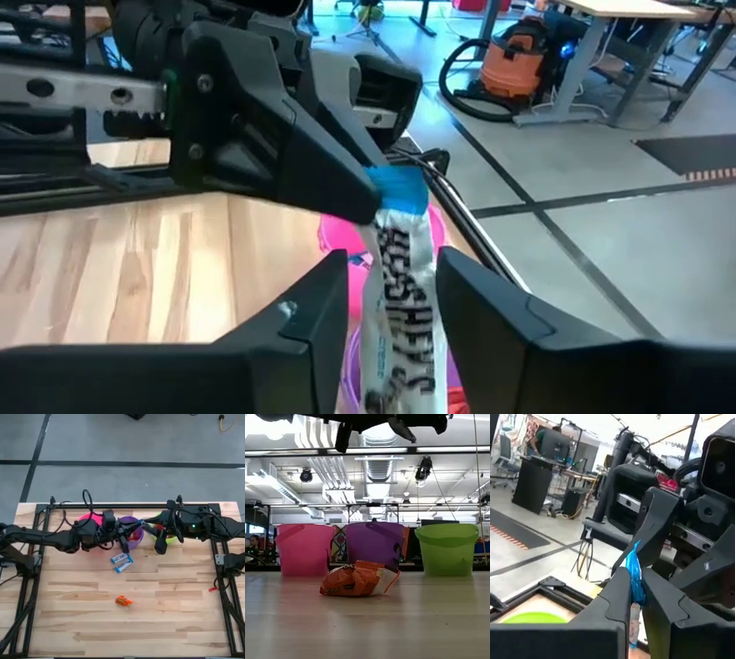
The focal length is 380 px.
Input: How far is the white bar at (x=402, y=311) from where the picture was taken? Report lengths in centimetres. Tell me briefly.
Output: About 11.1 centimeters from the camera.
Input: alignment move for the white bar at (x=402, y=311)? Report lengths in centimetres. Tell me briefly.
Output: Slide 0.0 centimeters right and 1.2 centimeters down.
